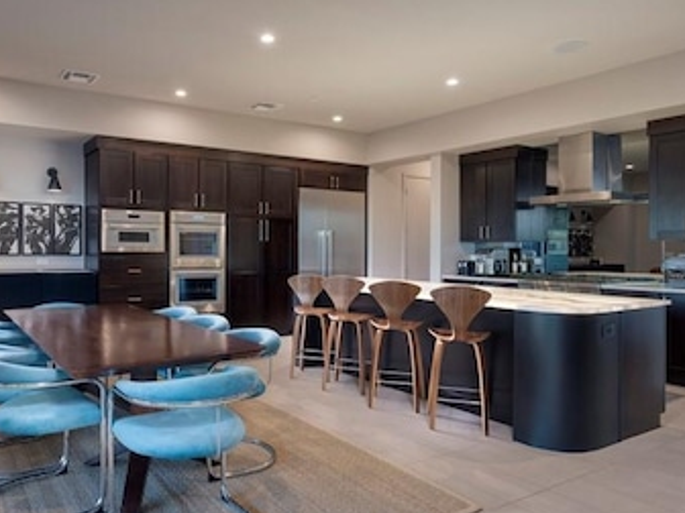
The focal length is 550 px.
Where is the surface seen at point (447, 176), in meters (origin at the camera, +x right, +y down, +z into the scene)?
(1.27, -1.02, 7.25)

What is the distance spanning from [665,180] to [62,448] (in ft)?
17.9

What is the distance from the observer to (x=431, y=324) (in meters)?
4.32

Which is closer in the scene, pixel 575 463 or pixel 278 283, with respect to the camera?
pixel 575 463

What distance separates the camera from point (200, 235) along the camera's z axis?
636cm

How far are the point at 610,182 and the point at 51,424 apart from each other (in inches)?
234

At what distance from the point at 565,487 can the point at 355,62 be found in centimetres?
368

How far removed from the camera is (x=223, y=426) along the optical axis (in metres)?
2.25

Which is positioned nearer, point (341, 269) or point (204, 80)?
point (204, 80)

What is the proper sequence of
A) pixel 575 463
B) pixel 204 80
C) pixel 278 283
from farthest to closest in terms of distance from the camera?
1. pixel 278 283
2. pixel 204 80
3. pixel 575 463

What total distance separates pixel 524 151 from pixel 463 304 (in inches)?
151

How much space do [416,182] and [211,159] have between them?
340 centimetres

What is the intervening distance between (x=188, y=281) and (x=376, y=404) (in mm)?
2941

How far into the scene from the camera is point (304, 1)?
3.72 metres

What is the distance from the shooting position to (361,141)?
7971mm

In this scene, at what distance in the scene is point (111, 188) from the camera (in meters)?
5.69

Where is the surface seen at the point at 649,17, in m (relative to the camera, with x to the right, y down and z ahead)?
(2.12, -1.68, 4.22)

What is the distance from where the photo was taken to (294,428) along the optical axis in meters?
3.59

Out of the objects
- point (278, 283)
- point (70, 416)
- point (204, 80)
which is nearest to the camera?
point (70, 416)

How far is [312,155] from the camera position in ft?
24.4

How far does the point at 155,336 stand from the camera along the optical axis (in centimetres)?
281

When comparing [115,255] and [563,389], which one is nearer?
[563,389]

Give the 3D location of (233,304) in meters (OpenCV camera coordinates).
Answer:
(-1.36, 0.59, 6.63)
